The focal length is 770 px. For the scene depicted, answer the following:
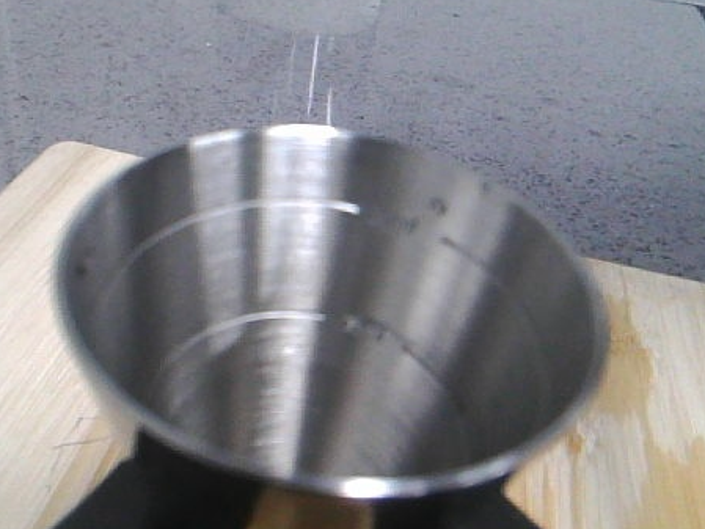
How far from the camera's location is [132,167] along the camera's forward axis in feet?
0.243

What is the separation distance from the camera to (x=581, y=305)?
0.072 meters

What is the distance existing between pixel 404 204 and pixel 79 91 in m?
0.304

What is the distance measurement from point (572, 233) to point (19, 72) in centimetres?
26.2

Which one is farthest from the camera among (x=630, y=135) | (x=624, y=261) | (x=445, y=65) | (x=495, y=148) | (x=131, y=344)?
(x=445, y=65)

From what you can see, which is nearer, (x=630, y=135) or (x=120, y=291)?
(x=120, y=291)

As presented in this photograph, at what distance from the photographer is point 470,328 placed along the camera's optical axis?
87 mm

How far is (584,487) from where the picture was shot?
200 millimetres

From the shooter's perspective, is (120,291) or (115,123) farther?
(115,123)

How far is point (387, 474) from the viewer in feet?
0.331

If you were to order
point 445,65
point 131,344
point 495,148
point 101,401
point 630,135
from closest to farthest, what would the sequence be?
point 101,401 → point 131,344 → point 495,148 → point 630,135 → point 445,65

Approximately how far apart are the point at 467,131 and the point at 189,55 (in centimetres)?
15.1

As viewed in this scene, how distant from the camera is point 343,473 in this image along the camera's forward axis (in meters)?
0.094

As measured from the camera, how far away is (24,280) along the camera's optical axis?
0.221 m

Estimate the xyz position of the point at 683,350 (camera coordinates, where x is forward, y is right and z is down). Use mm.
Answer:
(249, 101, 26)

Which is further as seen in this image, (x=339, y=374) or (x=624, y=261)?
(x=624, y=261)

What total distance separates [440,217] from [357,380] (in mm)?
22

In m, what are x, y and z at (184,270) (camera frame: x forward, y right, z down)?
(0.086, -0.019, 0.001)

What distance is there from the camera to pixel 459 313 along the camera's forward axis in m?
0.089

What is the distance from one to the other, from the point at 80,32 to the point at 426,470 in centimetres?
37.8

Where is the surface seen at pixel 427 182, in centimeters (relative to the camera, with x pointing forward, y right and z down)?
(8.8, 0.9, -0.9)

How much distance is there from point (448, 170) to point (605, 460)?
0.477 feet

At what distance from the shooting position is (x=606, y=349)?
0.215 ft
